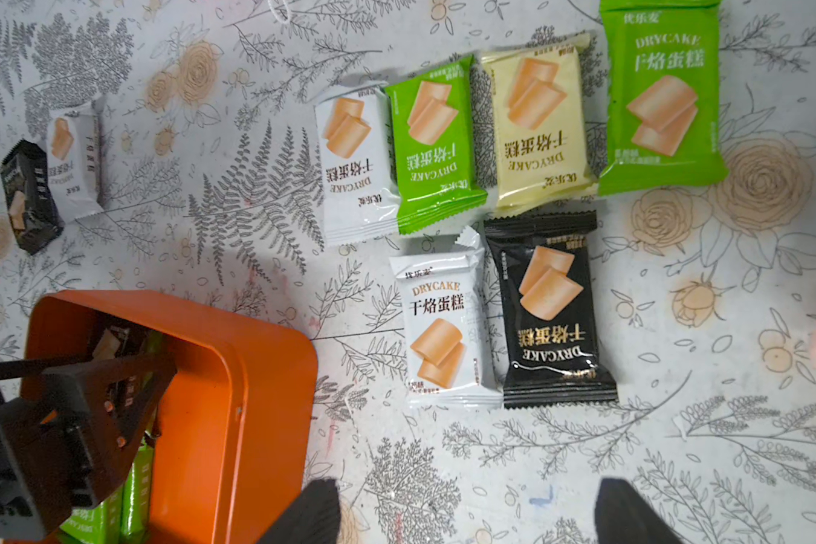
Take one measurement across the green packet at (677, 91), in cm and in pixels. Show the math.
Physical span ≈ 4.5 cm
Endpoints: (610, 91), (718, 92)
Span in the image = √((718 - 610)² + (92 - 91)²) = 108 px
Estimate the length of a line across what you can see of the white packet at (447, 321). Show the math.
Physical span ≈ 4.3 cm
Endpoints: (405, 326), (483, 317)
Span in the image = √((483 - 405)² + (326 - 317)²) = 79 px
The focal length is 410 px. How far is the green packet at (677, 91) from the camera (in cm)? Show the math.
Depth = focal length · physical span / span in the image = 410 · 4.5 / 108 = 17.1 cm
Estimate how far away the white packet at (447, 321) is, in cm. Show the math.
Depth = focal length · physical span / span in the image = 410 · 4.3 / 79 = 22.3 cm
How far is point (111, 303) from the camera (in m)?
0.241
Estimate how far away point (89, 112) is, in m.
0.333
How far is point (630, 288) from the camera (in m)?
0.195
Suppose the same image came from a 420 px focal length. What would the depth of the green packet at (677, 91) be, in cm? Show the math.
Depth = focal length · physical span / span in the image = 420 · 4.5 / 108 = 17.5 cm
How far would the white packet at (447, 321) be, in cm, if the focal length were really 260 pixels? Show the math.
Depth = focal length · physical span / span in the image = 260 · 4.3 / 79 = 14.2 cm
